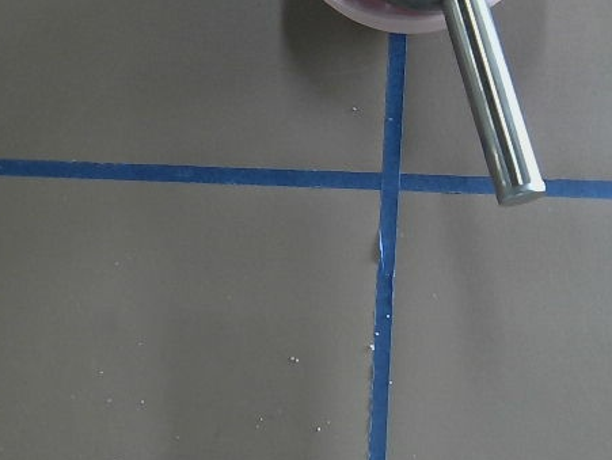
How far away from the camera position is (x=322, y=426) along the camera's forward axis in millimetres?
357

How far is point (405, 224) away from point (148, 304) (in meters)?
0.157

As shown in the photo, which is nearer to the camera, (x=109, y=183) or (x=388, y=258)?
(x=388, y=258)

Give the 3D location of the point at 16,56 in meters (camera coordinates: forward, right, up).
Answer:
(0.395, -0.173, 0.104)

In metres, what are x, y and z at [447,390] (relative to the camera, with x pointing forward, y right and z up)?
(0.349, 0.080, -0.091)

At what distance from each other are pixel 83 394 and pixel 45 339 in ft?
0.130

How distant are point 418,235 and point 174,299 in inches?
5.80

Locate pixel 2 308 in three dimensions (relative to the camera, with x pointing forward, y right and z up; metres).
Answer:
(0.387, -0.181, -0.047)

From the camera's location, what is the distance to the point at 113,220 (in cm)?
38.1

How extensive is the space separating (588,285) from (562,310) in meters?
0.020

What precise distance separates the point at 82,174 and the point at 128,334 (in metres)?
0.099

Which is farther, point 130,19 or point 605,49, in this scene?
point 130,19

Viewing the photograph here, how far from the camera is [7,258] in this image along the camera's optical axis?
389 mm

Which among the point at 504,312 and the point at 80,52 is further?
the point at 80,52

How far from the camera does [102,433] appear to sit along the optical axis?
1.229 ft

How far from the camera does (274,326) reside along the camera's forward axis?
36.4cm

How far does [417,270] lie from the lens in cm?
35.5

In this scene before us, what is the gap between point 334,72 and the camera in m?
0.369

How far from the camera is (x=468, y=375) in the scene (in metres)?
0.347

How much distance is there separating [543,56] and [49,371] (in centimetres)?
34.1

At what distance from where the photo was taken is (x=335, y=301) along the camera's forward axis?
36.0 centimetres
